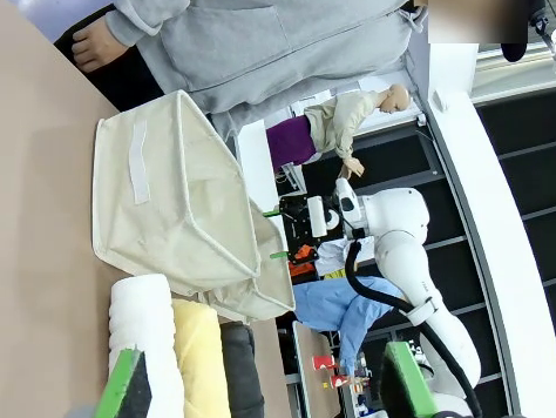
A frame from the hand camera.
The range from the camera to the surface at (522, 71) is 3.66 meters.
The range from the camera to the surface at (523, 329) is 3.18 meters.
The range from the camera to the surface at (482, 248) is 3.52 meters.
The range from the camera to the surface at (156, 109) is 0.55 meters.
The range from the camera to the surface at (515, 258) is 3.39 meters.
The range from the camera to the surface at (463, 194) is 3.73 meters.
